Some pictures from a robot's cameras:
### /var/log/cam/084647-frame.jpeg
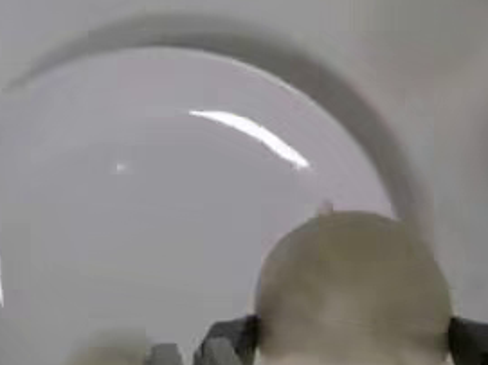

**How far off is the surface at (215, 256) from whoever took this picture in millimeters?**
408

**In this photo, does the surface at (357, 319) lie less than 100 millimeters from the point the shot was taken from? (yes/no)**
No.

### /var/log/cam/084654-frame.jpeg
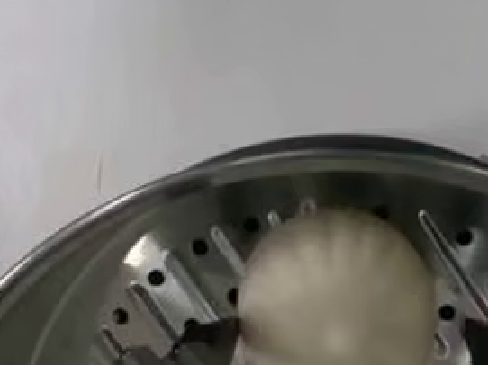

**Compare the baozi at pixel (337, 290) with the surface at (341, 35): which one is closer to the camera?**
baozi at pixel (337, 290)

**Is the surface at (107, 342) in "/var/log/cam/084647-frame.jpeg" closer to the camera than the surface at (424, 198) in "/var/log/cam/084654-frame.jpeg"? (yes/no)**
No.

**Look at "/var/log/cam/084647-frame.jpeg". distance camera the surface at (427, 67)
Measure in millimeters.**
384

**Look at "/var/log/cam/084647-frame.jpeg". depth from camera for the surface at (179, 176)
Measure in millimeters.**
399

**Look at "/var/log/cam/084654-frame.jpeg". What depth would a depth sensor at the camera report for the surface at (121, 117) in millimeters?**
397

